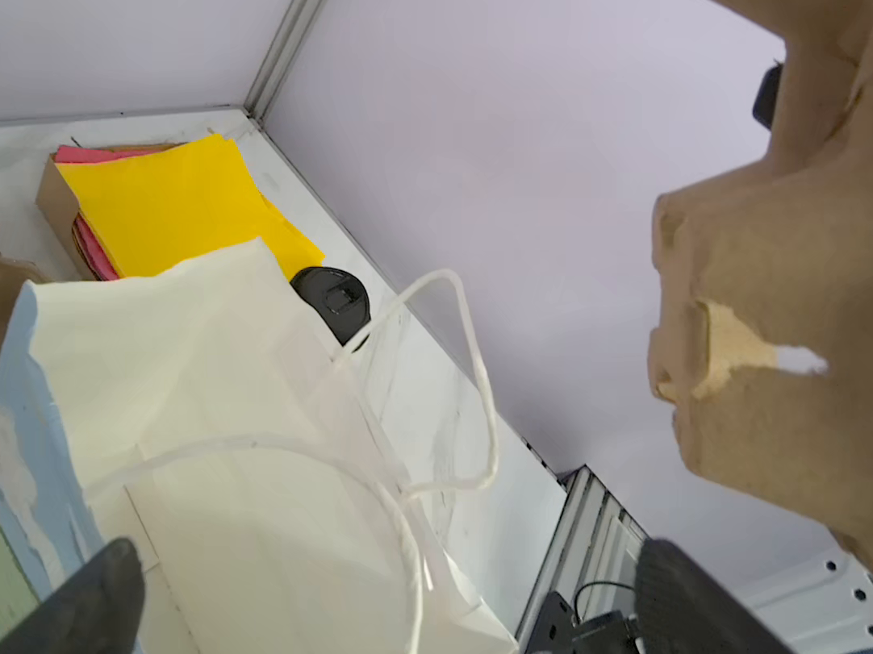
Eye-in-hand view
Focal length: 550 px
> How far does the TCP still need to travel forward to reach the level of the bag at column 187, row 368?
20.8 cm
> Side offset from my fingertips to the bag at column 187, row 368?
left: 12.3 cm
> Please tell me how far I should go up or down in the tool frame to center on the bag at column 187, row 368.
down: 11.4 cm
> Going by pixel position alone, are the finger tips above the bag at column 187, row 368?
no
